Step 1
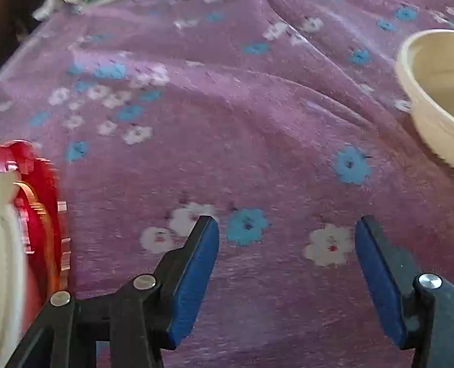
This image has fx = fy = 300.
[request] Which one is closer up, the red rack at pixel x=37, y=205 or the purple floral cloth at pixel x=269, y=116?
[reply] the red rack
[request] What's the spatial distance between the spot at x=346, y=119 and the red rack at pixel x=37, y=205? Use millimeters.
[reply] 202 millimeters
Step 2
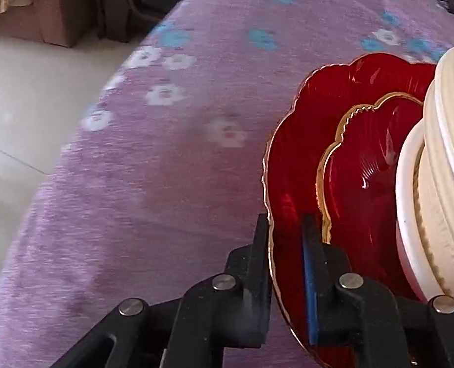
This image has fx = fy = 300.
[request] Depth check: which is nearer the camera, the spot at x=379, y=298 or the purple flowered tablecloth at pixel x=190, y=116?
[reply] the spot at x=379, y=298
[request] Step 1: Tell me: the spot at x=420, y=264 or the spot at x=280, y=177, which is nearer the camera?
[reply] the spot at x=420, y=264
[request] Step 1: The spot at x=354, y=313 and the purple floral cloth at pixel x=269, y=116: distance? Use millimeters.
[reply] 138 millimeters
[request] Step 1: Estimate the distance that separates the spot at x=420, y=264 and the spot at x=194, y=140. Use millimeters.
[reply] 161 millimeters
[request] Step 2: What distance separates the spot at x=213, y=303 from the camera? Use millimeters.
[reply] 73 millimeters
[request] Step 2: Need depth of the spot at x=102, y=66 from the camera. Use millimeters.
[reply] 1184 millimeters
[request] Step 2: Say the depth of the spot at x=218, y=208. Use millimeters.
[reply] 149 millimeters
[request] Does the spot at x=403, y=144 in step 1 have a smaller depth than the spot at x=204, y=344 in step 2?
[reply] no
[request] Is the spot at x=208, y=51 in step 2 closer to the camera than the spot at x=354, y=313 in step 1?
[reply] no
